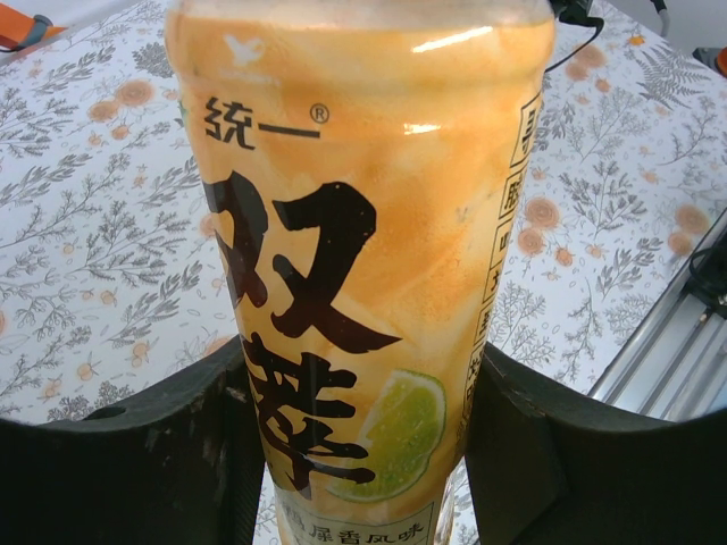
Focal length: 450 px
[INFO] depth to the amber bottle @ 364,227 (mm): 66
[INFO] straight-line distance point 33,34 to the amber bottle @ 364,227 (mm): 686
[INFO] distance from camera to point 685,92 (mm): 595
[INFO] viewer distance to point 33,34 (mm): 543
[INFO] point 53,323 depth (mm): 400
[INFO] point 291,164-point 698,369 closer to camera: point 291,164
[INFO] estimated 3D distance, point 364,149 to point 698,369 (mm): 517
